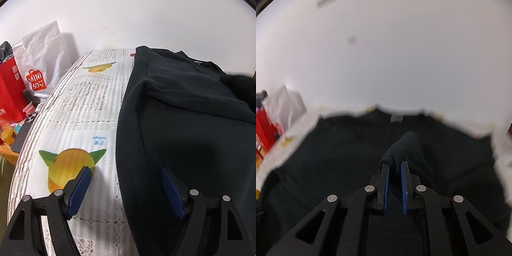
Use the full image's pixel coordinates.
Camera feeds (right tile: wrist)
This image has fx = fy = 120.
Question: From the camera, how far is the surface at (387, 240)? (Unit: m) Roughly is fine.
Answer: 0.12 metres.

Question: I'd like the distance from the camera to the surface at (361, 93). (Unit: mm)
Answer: 435 millimetres.

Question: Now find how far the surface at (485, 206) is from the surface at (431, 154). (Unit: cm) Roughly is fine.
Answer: 17 centimetres.

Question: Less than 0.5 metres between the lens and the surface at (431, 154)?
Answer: Yes.

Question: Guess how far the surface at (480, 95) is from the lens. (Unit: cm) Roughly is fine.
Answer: 32 centimetres.

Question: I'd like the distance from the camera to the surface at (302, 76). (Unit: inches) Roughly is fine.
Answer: 17 inches.

